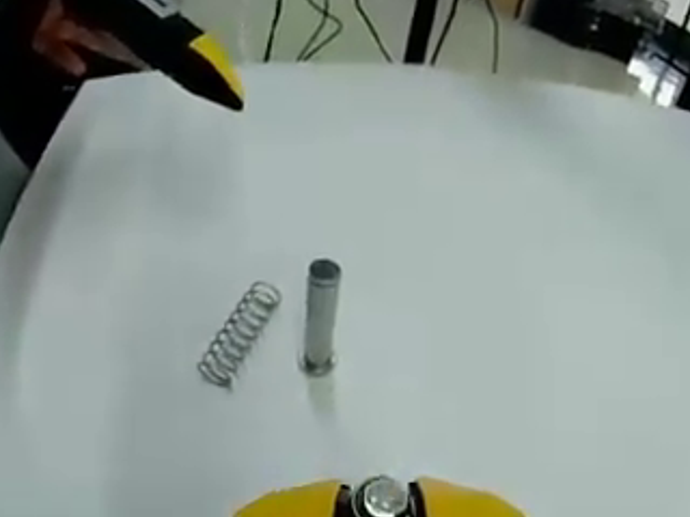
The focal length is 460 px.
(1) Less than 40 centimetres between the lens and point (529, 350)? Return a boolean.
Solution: true
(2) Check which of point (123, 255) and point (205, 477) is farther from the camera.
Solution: point (123, 255)
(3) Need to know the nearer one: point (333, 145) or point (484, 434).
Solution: point (484, 434)
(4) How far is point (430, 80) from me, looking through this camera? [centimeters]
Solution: around 47.1 centimetres
